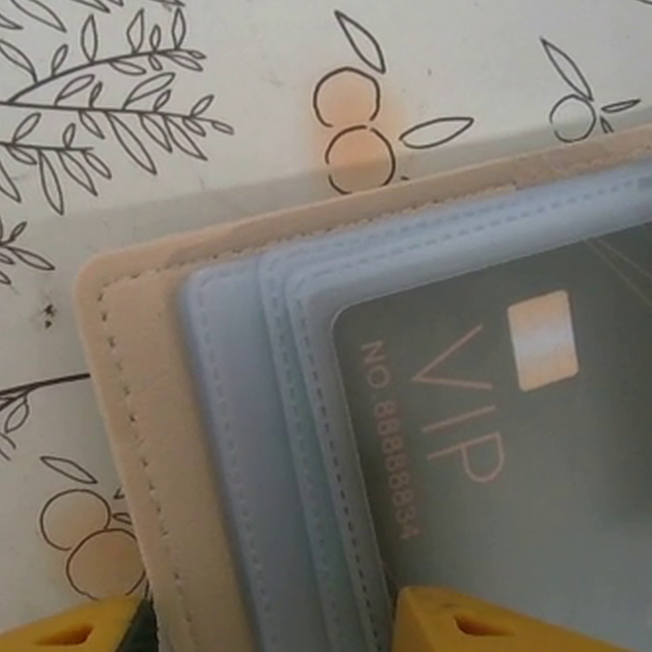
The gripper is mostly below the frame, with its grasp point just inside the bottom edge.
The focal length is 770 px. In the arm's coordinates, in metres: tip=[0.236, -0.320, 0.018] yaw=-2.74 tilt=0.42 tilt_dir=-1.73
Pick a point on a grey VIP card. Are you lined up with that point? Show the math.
Grey VIP card: at (523, 443)
Where the gripper would land: (266, 615)
Offset right in the image ≈ 0.035 m
Offset up in the image ≈ 0.020 m
Image right, in the arm's axes = (cos(yaw), sin(yaw)) = (cos(-2.74), sin(-2.74)) = (-0.920, -0.391)
Image up, in the arm's axes = (-sin(yaw), cos(yaw)) = (0.391, -0.920)
Move = offset right × image right + offset up × image up = 0.035 × (-0.920, -0.391) + 0.020 × (0.391, -0.920) = (-0.024, -0.032) m
New position = tip + move = (0.236, -0.320) + (-0.024, -0.032) = (0.212, -0.352) m
Distance to move = √((-0.024)² + (-0.032)²) = 0.040 m
Lined up (within 0.02 m)? 0.040 ≥ 0.02, so no
